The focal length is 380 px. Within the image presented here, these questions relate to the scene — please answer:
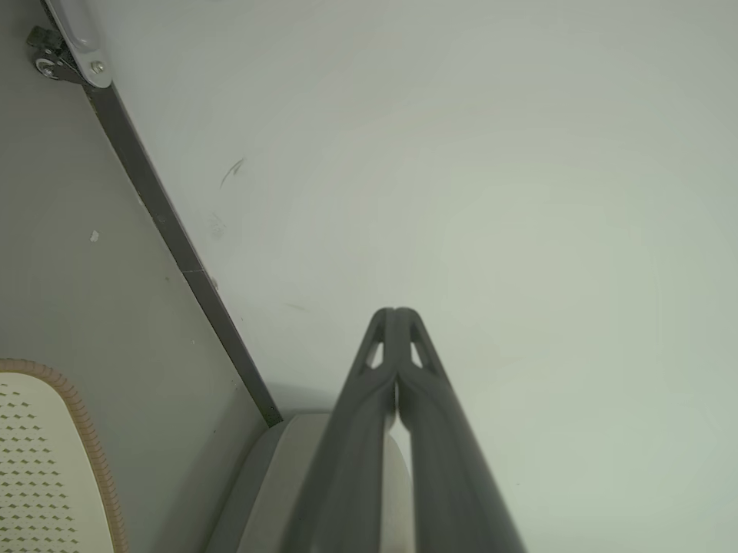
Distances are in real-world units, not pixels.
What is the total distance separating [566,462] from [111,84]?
3.636 feet

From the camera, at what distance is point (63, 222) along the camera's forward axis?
0.500 metres

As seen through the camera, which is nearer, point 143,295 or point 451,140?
point 451,140

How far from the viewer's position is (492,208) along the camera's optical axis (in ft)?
1.781

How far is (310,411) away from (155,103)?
65.9 centimetres

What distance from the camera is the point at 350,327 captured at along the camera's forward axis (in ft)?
2.335

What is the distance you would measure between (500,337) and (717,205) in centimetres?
38.3

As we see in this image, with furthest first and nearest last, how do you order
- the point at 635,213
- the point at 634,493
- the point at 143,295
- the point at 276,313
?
the point at 634,493, the point at 276,313, the point at 143,295, the point at 635,213

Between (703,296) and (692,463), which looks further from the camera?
(692,463)

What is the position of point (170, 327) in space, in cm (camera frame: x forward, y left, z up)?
(66.3, 33.5, -8.6)

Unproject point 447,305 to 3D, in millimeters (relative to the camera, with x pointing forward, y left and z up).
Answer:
(649, -137, -51)

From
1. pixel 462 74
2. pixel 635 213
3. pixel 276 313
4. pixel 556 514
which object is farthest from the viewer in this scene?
pixel 556 514

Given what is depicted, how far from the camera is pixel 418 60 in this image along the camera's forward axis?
45.6 cm

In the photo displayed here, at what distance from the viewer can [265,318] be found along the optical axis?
2.404 feet

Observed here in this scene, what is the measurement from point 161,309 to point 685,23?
0.834 m

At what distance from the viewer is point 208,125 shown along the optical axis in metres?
0.546

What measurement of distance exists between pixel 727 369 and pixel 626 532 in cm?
63.0

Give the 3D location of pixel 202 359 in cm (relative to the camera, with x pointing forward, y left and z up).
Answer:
(73.3, 31.0, -15.6)

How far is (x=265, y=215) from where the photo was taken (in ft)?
2.011

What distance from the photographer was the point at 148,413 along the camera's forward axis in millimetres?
607

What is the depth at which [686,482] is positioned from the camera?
31.71 inches

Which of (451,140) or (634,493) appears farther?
(634,493)

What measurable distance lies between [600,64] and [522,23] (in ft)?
0.359
